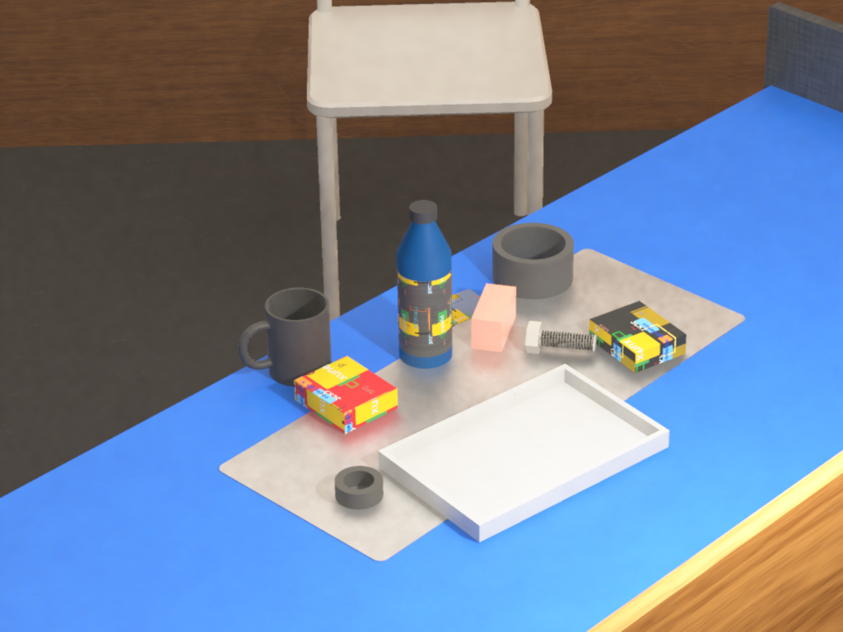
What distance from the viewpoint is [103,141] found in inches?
198.19

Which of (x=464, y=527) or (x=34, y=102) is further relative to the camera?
(x=34, y=102)

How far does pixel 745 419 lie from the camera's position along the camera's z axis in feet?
8.24

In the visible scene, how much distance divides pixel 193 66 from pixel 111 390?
0.97 meters

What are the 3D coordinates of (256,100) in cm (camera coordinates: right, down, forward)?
(-35.1, -45.7, 499.2)

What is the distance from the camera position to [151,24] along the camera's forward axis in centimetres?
489.1

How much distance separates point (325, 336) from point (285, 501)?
238 mm

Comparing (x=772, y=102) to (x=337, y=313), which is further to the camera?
(x=337, y=313)

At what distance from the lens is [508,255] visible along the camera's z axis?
8.895 ft

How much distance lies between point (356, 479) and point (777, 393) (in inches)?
18.92

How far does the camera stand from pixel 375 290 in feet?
14.81

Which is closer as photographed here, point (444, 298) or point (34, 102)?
point (444, 298)

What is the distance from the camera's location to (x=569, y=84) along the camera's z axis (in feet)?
16.38

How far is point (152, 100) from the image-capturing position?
16.355 ft

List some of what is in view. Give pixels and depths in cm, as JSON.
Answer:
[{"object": "bottle", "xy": [424, 290], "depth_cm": 254.7}, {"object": "tray", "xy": [522, 451], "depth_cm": 246.0}]

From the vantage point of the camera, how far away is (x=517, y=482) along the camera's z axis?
241.3 centimetres

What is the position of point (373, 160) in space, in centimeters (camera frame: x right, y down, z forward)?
(-10.2, -32.7, 495.7)

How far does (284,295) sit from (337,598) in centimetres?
44.3
